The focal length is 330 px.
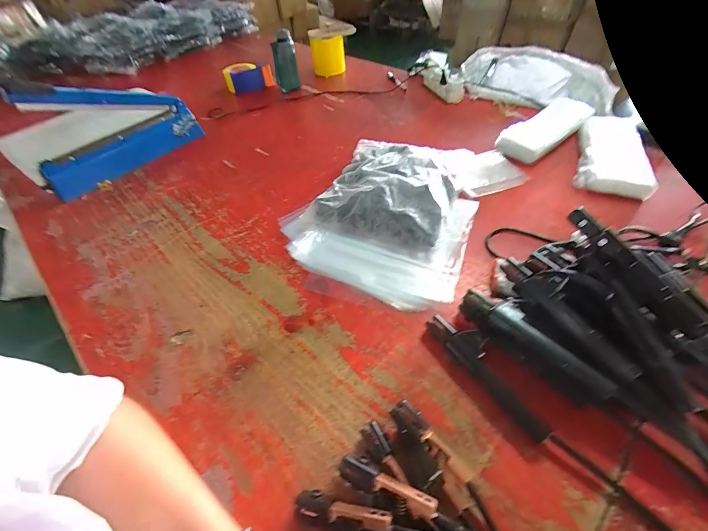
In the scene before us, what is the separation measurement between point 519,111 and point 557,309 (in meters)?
0.805

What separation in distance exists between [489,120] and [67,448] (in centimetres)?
110.9

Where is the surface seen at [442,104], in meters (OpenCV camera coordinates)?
(0.291, -0.529, 1.074)

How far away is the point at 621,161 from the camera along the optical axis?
73.2 cm

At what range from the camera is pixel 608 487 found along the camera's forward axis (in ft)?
1.186

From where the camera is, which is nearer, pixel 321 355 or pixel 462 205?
pixel 321 355

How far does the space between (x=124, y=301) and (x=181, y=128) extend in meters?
0.583

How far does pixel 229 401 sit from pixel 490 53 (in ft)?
4.944

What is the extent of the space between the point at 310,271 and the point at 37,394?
395 millimetres

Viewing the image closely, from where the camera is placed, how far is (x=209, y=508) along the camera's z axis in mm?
278

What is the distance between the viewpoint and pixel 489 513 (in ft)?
1.167

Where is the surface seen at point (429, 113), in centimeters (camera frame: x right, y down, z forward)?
(24.4, -48.8, 104.9)

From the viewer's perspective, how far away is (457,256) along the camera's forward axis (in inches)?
23.65

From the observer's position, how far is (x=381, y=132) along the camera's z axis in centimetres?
102.7

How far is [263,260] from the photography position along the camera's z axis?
62.8 centimetres

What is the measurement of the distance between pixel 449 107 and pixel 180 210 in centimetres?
86.6

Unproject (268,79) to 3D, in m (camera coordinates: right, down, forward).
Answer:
(-0.341, -0.740, 1.295)

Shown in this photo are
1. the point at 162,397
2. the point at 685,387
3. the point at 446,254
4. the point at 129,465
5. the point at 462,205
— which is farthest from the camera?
the point at 462,205

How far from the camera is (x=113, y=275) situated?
0.607 m

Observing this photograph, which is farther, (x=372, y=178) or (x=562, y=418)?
(x=372, y=178)

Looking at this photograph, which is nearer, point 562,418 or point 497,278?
point 562,418

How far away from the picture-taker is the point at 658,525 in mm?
339

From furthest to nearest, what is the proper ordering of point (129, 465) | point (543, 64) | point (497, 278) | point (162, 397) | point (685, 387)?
1. point (543, 64)
2. point (497, 278)
3. point (162, 397)
4. point (685, 387)
5. point (129, 465)
